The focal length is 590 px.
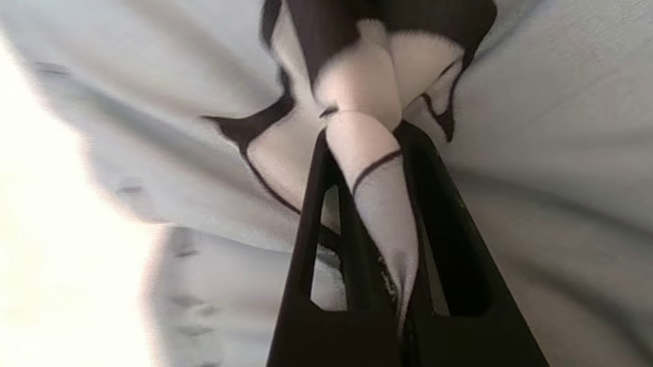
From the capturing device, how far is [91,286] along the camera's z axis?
35.4 centimetres

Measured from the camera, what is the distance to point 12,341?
14.22 inches

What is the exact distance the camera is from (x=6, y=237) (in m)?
0.38

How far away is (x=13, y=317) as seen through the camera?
36.5 centimetres

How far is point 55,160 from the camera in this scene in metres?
0.38

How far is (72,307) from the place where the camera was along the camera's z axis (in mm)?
354

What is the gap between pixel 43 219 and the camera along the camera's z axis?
37.6 cm

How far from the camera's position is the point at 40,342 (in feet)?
1.17
